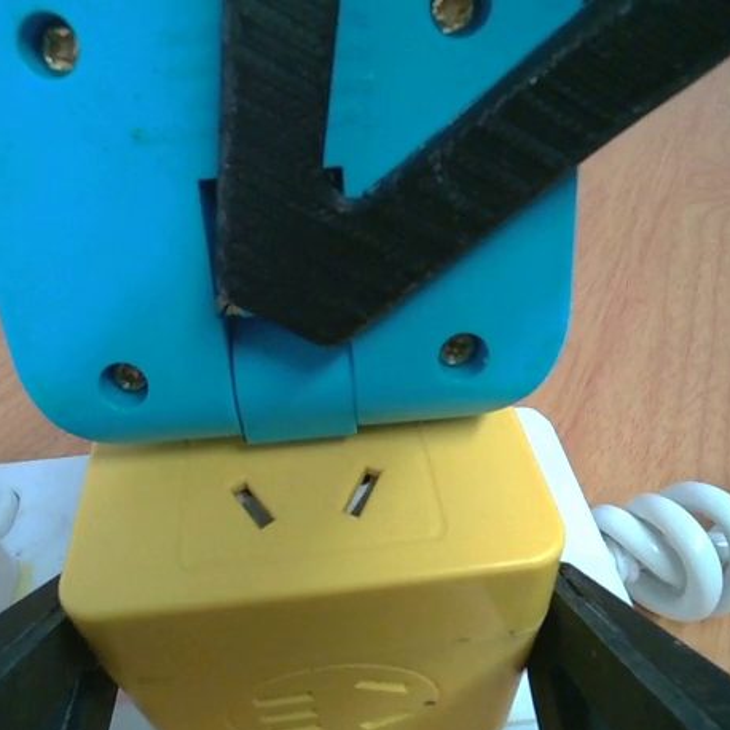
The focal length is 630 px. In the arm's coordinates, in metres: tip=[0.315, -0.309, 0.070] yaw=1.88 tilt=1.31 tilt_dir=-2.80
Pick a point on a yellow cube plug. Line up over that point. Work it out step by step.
Yellow cube plug: pixel (313, 601)
Going straight down, the gripper lands at: (327, 598)
Offset right in the image ≈ 0.002 m
Offset up in the image ≈ -0.014 m
Image right, in the arm's axes = (cos(yaw), sin(yaw)) = (cos(1.88), sin(1.88)) = (-0.304, 0.953)
Image up, in the arm's axes = (-sin(yaw), cos(yaw)) = (-0.953, -0.304)
Move = offset right · image right + offset up · image up = 0.002 · (-0.304, 0.953) + (-0.014) · (-0.953, -0.304) = (0.013, 0.006) m
Target = tip + move = (0.315, -0.309) + (0.013, 0.006) = (0.328, -0.303) m
Length of the move = √(0.013² + 0.006²) = 0.014 m
Lined up before the move (within 0.02 m)? 0.014 < 0.02, so yes
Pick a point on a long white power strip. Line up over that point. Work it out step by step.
Long white power strip: pixel (29, 501)
Going straight down, the gripper lands at: (327, 598)
Offset right in the image ≈ -0.078 m
Offset up in the image ≈ 0.045 m
Image right, in the arm's axes = (cos(yaw), sin(yaw)) = (cos(1.88), sin(1.88)) = (-0.304, 0.953)
Image up, in the arm's axes = (-sin(yaw), cos(yaw)) = (-0.953, -0.304)
Move = offset right · image right + offset up · image up = -0.078 · (-0.304, 0.953) + 0.045 · (-0.953, -0.304) = (-0.019, -0.088) m
Target = tip + move = (0.315, -0.309) + (-0.019, -0.088) = (0.296, -0.397) m
Length of the move = √((-0.019)² + (-0.088)²) = 0.090 m
Lined up before the move (within 0.02 m)? 0.090 ≥ 0.02, so no
